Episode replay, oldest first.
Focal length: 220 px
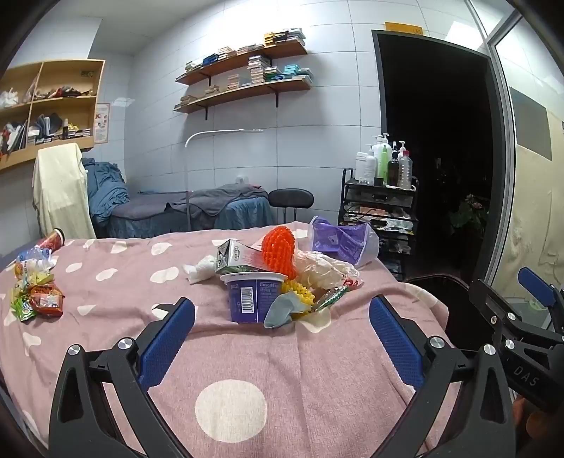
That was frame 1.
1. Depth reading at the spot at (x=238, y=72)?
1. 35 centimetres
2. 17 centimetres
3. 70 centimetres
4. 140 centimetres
4
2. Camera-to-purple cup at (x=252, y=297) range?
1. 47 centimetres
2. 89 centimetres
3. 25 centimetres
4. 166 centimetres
3
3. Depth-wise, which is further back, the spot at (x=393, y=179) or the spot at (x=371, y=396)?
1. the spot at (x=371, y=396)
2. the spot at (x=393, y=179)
2
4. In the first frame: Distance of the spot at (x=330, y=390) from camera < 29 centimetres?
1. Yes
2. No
1
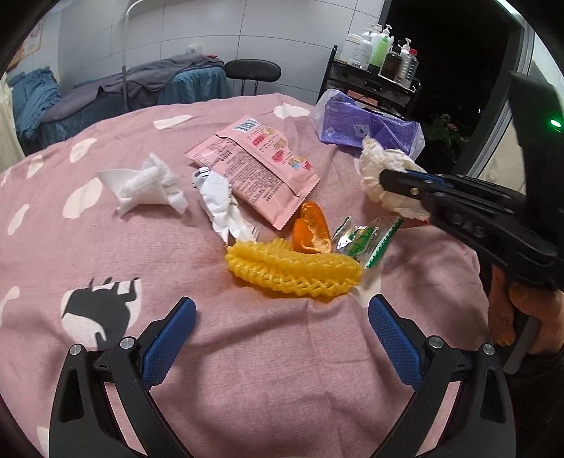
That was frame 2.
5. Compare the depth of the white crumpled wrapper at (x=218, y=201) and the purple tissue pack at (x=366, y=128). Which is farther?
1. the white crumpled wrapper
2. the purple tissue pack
2
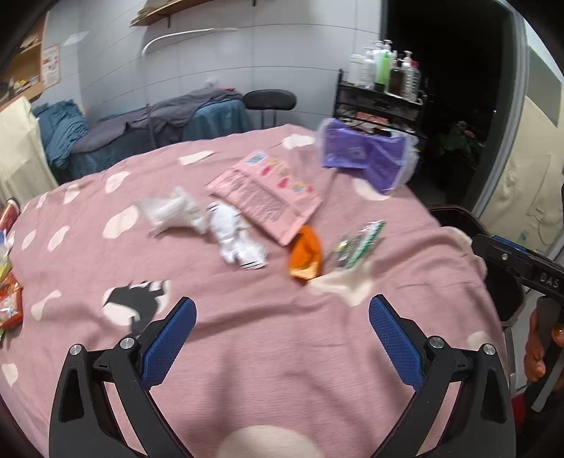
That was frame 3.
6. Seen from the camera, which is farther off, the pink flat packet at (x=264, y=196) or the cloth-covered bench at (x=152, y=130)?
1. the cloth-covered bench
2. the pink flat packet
1
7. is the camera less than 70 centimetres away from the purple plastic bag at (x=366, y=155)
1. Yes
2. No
1
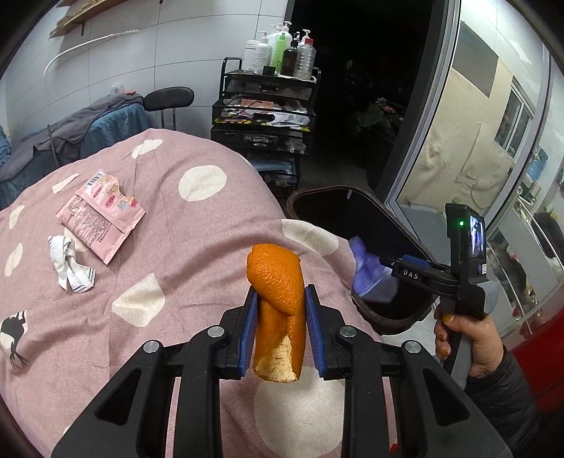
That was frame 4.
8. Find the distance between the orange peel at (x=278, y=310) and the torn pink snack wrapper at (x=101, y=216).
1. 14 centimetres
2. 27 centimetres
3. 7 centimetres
2
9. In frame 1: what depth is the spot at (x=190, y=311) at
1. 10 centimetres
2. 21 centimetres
1
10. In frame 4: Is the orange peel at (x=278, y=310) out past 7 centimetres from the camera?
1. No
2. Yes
2
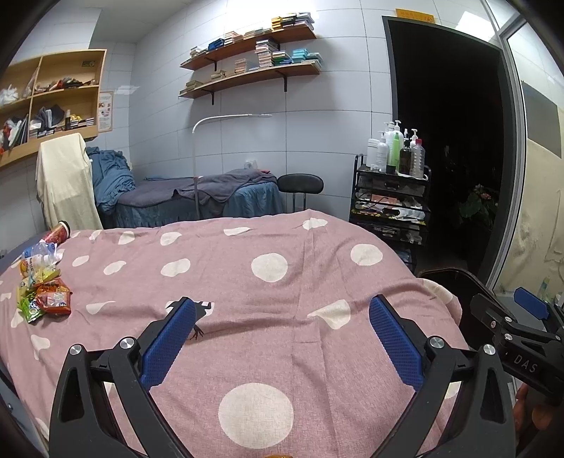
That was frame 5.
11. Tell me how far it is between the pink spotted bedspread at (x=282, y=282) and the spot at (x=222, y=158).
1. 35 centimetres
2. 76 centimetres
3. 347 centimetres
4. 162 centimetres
4
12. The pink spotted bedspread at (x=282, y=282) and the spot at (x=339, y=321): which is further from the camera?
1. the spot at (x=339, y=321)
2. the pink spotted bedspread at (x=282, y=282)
2
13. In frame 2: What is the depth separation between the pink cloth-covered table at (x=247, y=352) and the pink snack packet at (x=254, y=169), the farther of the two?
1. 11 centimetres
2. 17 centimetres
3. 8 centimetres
1
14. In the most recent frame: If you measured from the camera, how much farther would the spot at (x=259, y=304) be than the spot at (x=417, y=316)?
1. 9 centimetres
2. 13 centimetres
1
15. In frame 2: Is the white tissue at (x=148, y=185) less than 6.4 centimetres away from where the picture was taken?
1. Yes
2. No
2
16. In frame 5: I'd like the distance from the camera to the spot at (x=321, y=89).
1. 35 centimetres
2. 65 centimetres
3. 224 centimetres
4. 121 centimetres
4
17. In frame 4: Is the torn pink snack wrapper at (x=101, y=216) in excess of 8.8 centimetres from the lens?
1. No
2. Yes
2
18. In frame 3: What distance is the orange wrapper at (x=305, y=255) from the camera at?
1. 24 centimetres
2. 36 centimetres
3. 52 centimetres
1
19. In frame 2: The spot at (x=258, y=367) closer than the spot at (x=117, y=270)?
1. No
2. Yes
2
